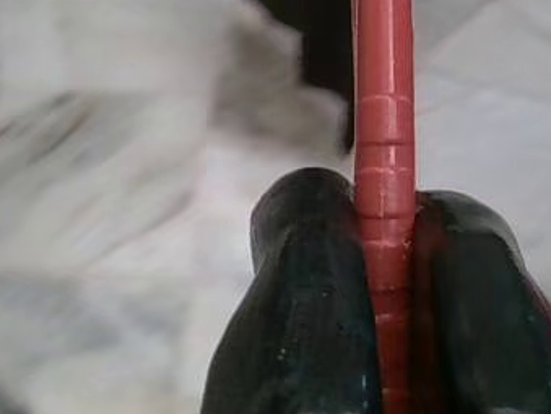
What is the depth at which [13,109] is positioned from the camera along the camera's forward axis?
1.013 meters

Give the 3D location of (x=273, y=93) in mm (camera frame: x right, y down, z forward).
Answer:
(-3, -176, 1006)

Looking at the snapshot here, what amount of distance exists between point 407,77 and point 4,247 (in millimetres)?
900

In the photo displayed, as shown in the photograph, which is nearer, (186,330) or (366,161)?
(366,161)

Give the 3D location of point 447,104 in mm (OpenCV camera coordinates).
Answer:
(264, -156, 981)

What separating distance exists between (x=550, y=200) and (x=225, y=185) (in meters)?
0.454

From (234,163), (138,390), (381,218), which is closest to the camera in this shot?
(381,218)

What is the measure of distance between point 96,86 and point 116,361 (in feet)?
1.427

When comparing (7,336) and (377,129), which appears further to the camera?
(7,336)

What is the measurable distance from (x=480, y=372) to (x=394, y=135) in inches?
1.33

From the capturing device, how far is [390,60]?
0.278 ft

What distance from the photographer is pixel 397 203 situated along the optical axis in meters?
0.082

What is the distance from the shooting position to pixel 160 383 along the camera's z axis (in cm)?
80.9

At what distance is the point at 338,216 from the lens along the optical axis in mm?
81

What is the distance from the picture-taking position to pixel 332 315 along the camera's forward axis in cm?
6.4

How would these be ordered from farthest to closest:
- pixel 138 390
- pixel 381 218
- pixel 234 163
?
1. pixel 234 163
2. pixel 138 390
3. pixel 381 218

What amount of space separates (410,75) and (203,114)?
3.029 feet

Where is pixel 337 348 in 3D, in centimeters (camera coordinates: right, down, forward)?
(0.6, 1.3, 6.2)

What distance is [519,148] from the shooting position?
935 mm

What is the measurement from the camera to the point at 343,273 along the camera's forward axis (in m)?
0.070

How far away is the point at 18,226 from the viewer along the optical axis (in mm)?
914

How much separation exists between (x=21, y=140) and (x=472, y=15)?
2.470ft

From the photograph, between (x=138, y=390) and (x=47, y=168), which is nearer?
(x=138, y=390)
